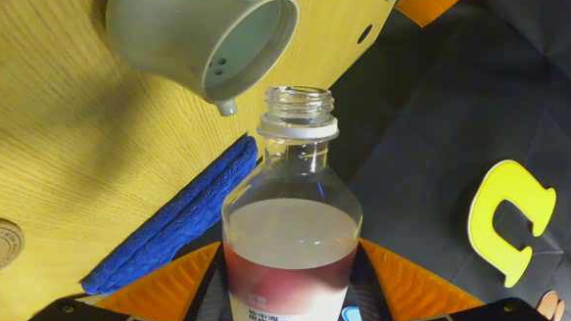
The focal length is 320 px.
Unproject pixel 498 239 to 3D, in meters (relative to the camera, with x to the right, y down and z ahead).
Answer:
(0.479, 0.228, 0.581)

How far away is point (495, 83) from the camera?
26.09 inches

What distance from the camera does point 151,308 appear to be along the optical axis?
0.294ft

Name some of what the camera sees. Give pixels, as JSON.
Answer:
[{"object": "water bottle", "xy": [293, 242]}]

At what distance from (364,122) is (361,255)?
21.00 inches

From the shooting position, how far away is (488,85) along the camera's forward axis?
0.659 metres

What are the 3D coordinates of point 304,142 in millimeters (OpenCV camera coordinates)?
(7, -7, 112)

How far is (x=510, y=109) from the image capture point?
0.652 m

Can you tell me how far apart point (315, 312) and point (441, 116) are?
0.641m

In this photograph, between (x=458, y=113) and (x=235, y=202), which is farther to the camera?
(x=458, y=113)

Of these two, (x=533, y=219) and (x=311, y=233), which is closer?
(x=311, y=233)

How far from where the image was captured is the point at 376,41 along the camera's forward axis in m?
0.659

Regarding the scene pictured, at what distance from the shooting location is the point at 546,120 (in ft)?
2.176

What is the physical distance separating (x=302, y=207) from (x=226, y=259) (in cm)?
4.5

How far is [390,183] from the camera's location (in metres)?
0.598

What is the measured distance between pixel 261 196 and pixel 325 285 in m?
0.050

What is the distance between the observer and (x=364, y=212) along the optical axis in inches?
22.64
